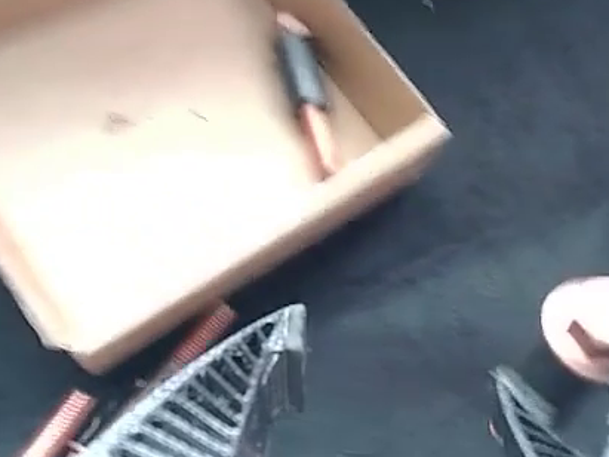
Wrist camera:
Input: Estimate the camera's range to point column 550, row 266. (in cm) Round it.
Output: Somewhere near 28cm.
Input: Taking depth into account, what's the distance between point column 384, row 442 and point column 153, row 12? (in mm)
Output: About 194mm, straight-line.
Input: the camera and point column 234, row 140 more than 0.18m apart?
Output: Yes.
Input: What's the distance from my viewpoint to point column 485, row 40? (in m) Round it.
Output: Depth: 0.33m.
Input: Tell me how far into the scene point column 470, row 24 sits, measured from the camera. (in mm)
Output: It's 327mm away.
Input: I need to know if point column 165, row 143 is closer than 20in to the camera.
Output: Yes.
